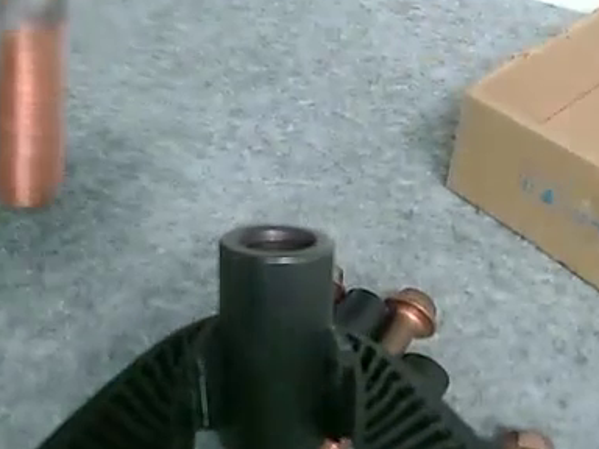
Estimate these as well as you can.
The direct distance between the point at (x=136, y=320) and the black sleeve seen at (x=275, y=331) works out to 15 cm.
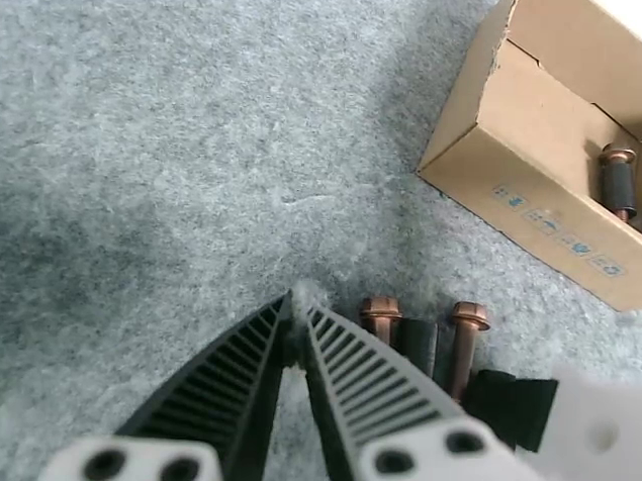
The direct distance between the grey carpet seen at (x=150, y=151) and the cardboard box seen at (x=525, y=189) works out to 18 cm.
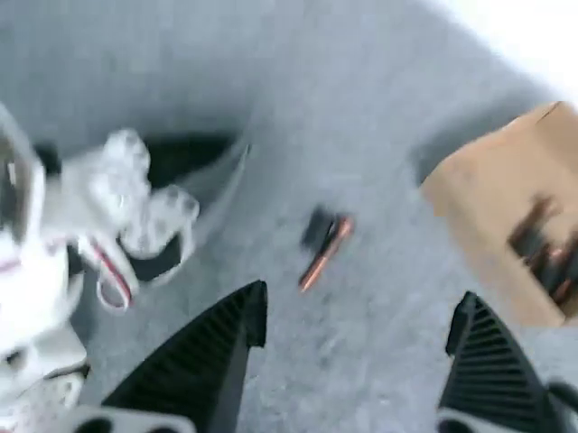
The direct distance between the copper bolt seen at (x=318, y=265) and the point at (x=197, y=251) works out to 10 cm.
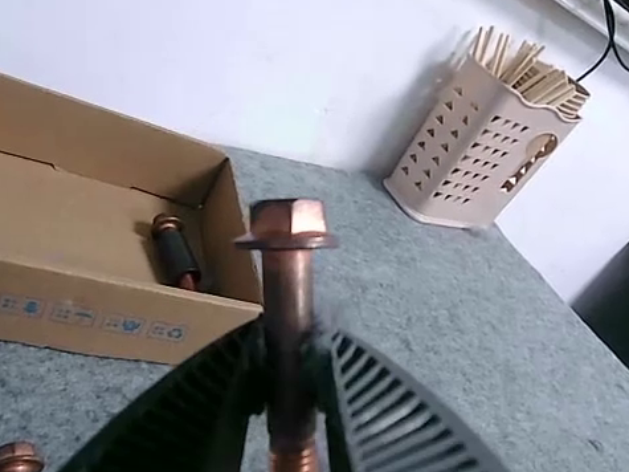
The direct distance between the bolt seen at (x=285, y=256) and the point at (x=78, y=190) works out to 31 cm.
